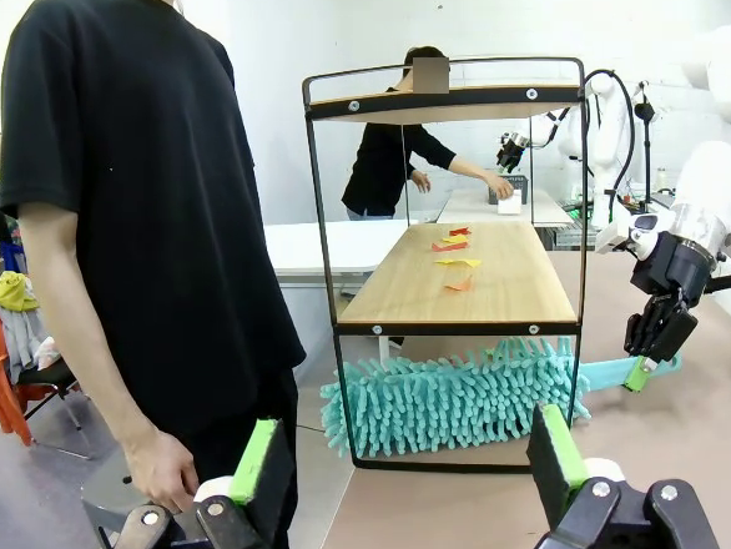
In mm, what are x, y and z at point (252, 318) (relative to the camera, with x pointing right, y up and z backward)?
(-159, -62, -622)

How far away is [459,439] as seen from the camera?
17.33 inches

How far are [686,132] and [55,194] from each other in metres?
3.906

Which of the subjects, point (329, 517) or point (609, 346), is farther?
point (329, 517)

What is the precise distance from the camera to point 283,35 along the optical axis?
7.709 ft

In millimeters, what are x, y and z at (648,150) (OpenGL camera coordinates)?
(1506, 676, -2028)

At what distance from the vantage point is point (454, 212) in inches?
83.30

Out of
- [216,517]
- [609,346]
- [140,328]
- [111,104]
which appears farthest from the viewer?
[609,346]

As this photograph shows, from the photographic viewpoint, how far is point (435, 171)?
11.212 feet

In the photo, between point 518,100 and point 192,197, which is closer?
point 518,100

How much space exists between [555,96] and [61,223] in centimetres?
45.2

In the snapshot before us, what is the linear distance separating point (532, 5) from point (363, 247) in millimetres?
2828

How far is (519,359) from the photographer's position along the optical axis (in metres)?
0.456

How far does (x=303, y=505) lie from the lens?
1450 mm

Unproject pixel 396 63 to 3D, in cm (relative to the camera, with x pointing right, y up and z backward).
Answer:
(23.1, 164.4, -324.8)

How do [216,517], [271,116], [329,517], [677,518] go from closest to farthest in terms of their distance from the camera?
[677,518], [216,517], [329,517], [271,116]

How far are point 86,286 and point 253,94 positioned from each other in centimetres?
189.4

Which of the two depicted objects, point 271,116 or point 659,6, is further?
point 659,6

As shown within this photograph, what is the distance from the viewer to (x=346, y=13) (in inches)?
125.59

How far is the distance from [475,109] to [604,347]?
445mm

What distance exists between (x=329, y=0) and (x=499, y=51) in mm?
1363

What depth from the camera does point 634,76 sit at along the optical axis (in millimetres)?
2824

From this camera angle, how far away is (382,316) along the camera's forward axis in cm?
37.8
